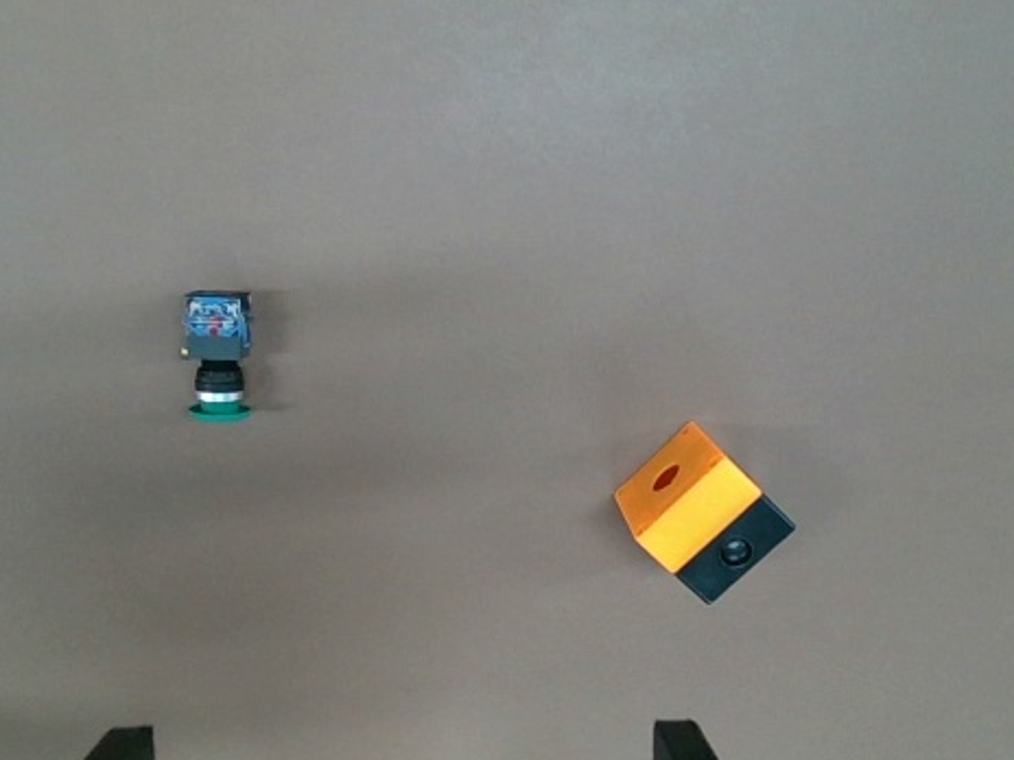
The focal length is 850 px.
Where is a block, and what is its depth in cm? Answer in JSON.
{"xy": [691, 507], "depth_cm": 48.8}
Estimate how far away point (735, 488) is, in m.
0.484
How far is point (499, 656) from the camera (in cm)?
60.1
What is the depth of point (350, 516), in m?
0.568
